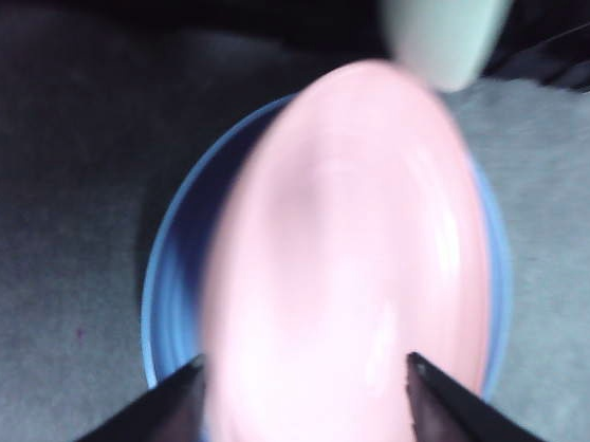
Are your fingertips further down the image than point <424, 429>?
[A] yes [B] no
B

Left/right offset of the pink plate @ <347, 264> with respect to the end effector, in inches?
Right 0.7 inches.

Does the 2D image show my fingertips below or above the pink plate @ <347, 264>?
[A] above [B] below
B

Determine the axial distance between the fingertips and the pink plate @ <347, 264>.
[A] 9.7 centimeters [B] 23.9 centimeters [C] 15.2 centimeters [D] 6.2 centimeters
A

